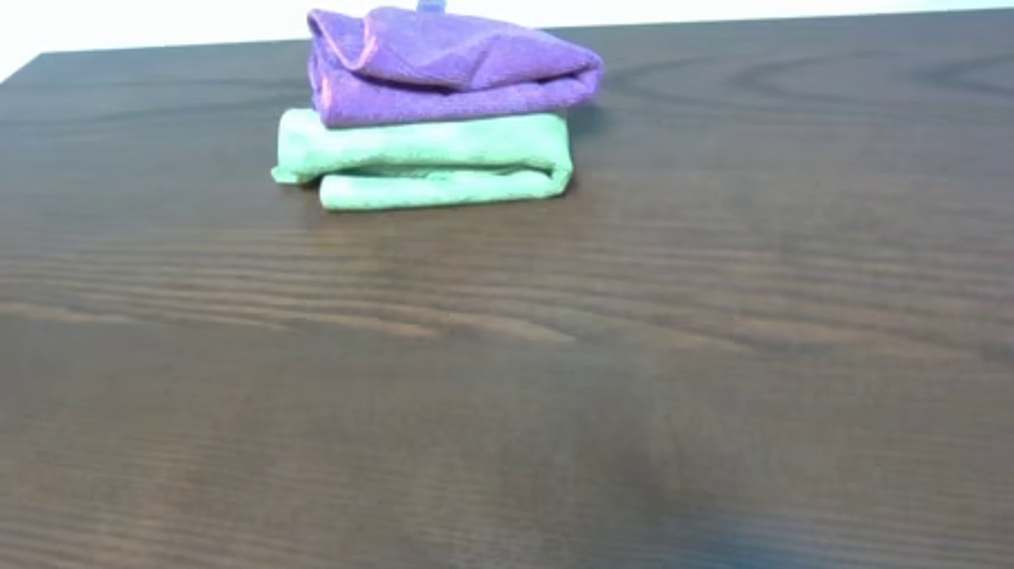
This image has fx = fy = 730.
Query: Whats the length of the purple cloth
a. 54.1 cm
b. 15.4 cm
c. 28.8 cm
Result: b
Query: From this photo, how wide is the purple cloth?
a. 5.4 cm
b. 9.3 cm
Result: a
